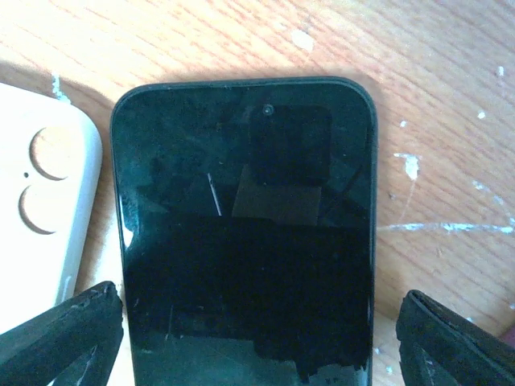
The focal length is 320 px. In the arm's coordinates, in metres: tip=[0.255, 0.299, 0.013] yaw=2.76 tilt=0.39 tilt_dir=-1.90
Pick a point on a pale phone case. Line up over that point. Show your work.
Pale phone case: at (40, 259)
Going straight down, the gripper lands at: (262, 298)
Gap right in the image ≈ -0.071 m
Gap up in the image ≈ 0.011 m
Image right, in the arm's axes = (cos(yaw), sin(yaw)) = (cos(2.76), sin(2.76)) = (-0.928, 0.372)
Image up, in the arm's axes = (-sin(yaw), cos(yaw)) = (-0.372, -0.928)
Move = gap right * image right + gap up * image up = -0.071 * (-0.928, 0.372) + 0.011 * (-0.372, -0.928) = (0.062, -0.037) m
Goal = tip + move = (0.255, 0.299) + (0.062, -0.037) = (0.317, 0.262) m
Length of the move = sqrt(0.062^2 + (-0.037)^2) = 0.072 m
Lined up to begin with (within 0.02 m)? 0.072 >= 0.02, so no
